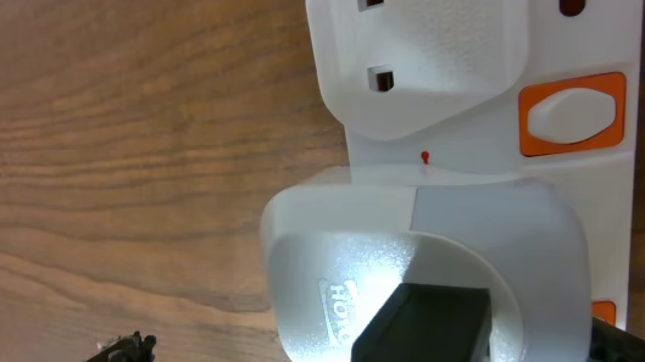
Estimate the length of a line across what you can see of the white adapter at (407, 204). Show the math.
Actual span ≈ 8.1 cm
Edge pixels: (273, 198), (630, 216)
Apparent span = √((630 - 273)² + (216 - 198)²) = 357 px
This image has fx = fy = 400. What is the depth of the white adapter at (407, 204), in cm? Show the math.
Depth = focal length · actual span / apparent span = 400 · 8.1 / 357 = 9.1 cm
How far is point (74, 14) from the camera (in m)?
0.16
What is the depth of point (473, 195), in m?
0.07
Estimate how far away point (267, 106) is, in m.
0.14
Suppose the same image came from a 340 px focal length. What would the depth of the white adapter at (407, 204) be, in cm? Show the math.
Depth = focal length · actual span / apparent span = 340 · 8.1 / 357 = 7.7 cm
